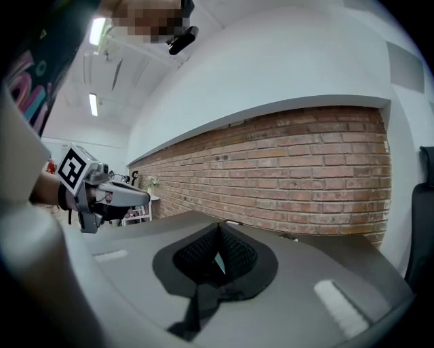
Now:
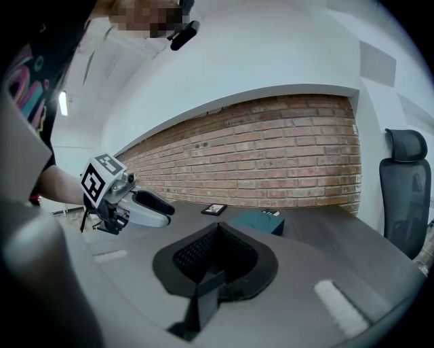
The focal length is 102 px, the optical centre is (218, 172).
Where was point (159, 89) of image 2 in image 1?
[183, 99]
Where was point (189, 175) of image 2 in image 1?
[207, 187]
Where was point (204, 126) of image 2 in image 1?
[225, 138]
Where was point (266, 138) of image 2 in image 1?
[292, 155]
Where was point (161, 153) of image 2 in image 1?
[181, 162]
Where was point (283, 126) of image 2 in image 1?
[310, 142]
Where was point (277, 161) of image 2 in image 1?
[301, 181]
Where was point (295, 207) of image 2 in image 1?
[316, 234]
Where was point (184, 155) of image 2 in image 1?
[203, 166]
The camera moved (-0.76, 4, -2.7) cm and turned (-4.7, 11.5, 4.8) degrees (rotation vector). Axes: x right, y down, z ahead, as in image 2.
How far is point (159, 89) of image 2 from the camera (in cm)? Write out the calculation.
In image 1: (183, 99)
Lens distortion: too large to triangulate
Estimated depth ≈ 75.6 cm
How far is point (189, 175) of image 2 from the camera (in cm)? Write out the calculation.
In image 1: (207, 187)
Lens distortion: small
Without the rotation = (207, 187) rotated by (4.7, -11.5, -4.8) degrees = (187, 181)
Disparity in y = 181 − 175 = 6 px, too small to triangulate
Estimated depth ≈ 79.4 cm
